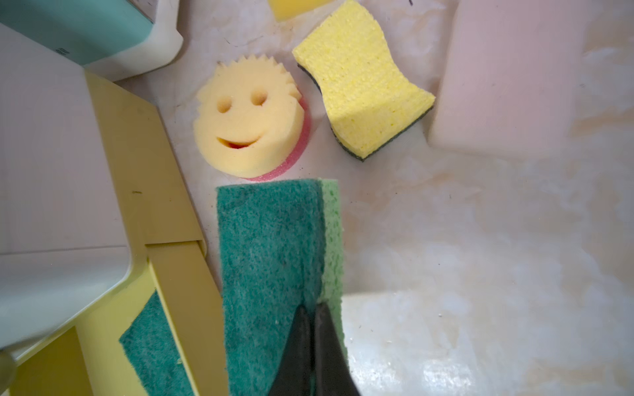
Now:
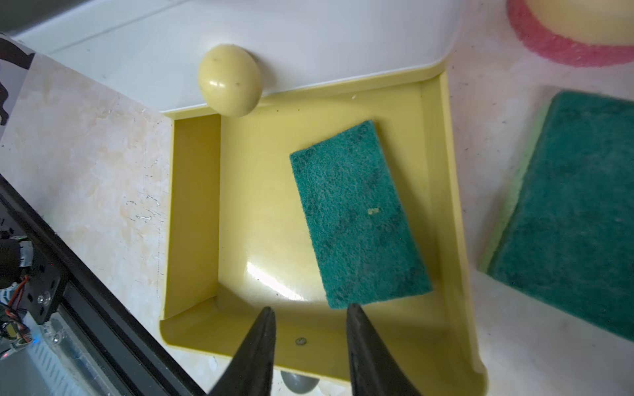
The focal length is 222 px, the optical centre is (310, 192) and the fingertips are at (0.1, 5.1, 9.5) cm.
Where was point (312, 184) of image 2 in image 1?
[140, 357]
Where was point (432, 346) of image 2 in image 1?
out of view
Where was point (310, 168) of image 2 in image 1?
[135, 343]
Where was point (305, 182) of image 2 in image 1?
[135, 358]
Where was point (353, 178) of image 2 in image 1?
[162, 337]
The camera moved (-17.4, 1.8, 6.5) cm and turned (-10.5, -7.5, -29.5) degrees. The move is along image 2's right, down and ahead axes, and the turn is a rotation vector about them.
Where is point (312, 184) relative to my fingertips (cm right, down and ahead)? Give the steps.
Match in image 1: (140, 357)
Lens distortion: small
Without the rotation = (140, 357) rotated by (10.5, 7.5, 29.5) degrees = (152, 213)
Shift in x = 152 − 312 = -160 px
Pixels from centre = 152 − 310 = -158 px
Depth = (focal length × move right − pixels from centre × move ahead) ÷ shift = (222 × (-17.4) − (-158) × 6.5) ÷ (-160) = (-3862.8 − (-1027)) ÷ (-160) = -2835.8 ÷ (-160) = 17.7 cm
Right of the camera = (x − centre x) × depth ÷ focal length = (312 − 310) × 17.7 ÷ 222 = 0.2 cm
Down from the camera = (y − centre y) × depth ÷ focal length = (184 − 192) × 17.7 ÷ 222 = -0.6 cm
From the fingertips = (right, down, depth) − fingertips = (0.2, -0.6, 17.7) − (0.1, 5.1, 9.5) = (0.1, -5.7, 8.2) cm
Would closing now pinch that exact spot? no
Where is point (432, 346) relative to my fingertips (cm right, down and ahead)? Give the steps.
Match in image 1: out of view, so can't triangulate
Depth ≈ 14.9 cm
Right of the camera ≈ 8.2 cm
Down from the camera ≈ 9.6 cm
From the fingertips = (right, down, depth) − fingertips = (8.2, 9.6, 14.9) − (0.1, 5.1, 9.5) = (8.1, 4.5, 5.4) cm
Would closing now pinch that exact spot? no
